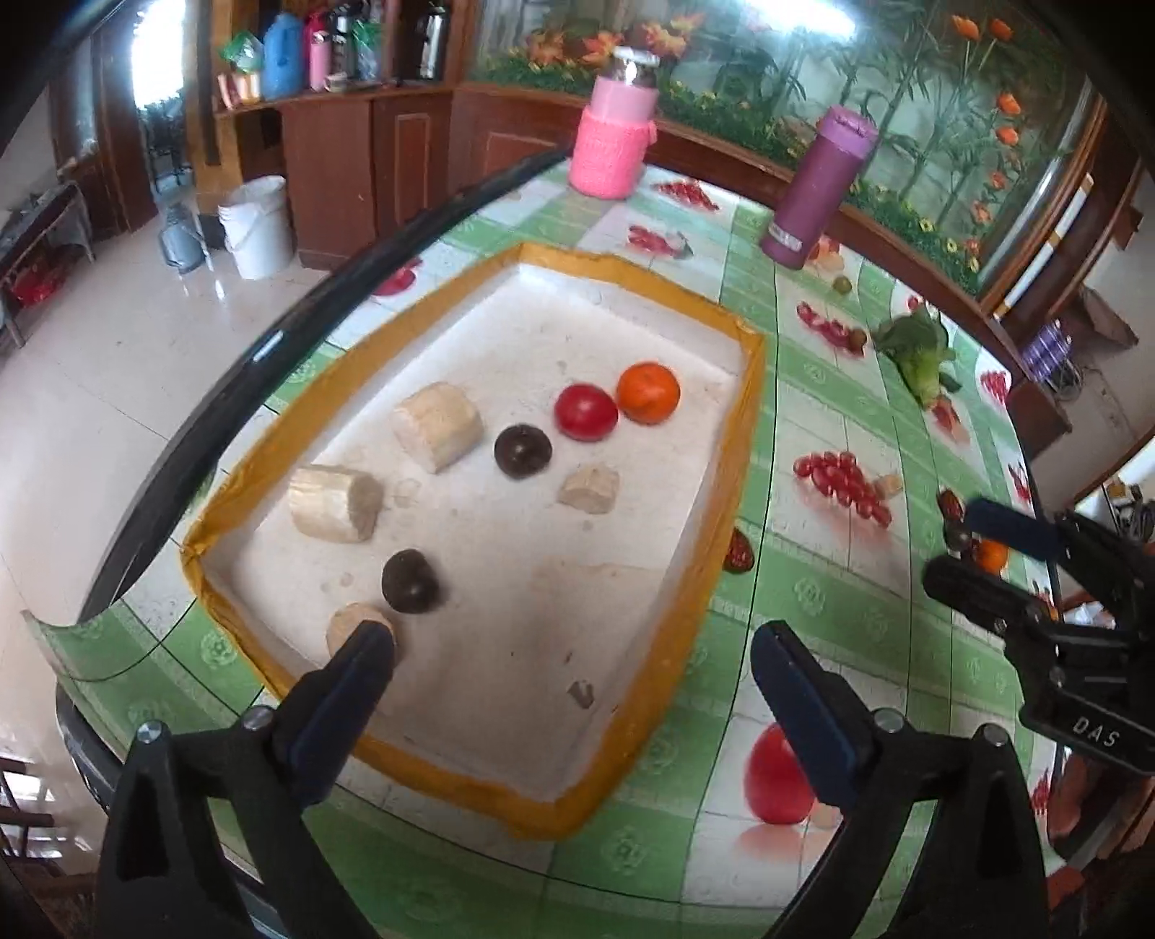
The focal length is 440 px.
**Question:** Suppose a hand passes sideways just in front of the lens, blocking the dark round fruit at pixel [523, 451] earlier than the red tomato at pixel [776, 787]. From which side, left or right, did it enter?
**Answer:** left

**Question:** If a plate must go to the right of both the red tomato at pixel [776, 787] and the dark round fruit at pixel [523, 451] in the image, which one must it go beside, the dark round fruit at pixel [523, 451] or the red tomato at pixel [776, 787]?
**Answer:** the red tomato

